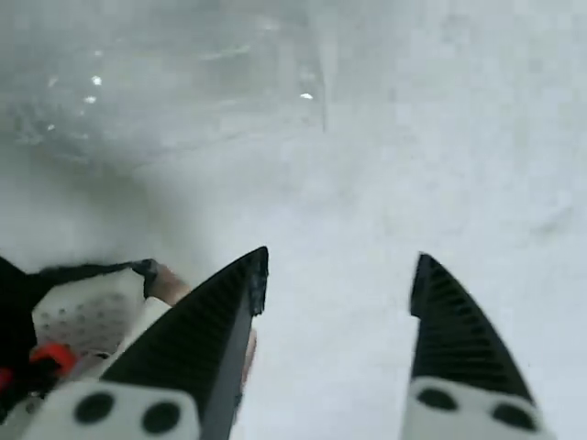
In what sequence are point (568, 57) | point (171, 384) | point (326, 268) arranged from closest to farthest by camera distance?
point (171, 384)
point (568, 57)
point (326, 268)

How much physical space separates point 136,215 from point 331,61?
0.360 feet

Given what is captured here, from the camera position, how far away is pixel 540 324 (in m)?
0.20

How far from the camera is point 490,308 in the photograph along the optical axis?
200 mm

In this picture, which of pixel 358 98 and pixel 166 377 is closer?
pixel 166 377

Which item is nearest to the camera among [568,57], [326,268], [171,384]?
[171,384]

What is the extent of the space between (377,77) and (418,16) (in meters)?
0.02

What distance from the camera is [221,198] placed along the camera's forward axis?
0.18 metres

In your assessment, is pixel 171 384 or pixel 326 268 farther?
pixel 326 268

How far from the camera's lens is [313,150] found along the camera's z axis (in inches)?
6.62

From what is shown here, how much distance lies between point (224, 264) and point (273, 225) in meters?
0.03

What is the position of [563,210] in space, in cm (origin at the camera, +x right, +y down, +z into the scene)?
(10.9, -0.4, 17.2)

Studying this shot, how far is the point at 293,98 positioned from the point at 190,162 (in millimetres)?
52

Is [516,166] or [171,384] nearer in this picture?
[171,384]

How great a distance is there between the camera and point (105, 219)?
0.628 ft

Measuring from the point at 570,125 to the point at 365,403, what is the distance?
17.7 centimetres

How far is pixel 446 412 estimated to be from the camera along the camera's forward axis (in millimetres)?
74

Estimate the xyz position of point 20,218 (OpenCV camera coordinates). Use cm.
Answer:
(-13.2, -0.1, 19.4)

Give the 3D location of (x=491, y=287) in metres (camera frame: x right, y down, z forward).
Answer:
(0.088, 0.031, 0.194)

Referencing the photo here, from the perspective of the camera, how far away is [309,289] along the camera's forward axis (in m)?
0.20

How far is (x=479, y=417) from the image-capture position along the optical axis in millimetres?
73

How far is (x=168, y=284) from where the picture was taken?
0.634 feet

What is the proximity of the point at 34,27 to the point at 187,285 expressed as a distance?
123mm
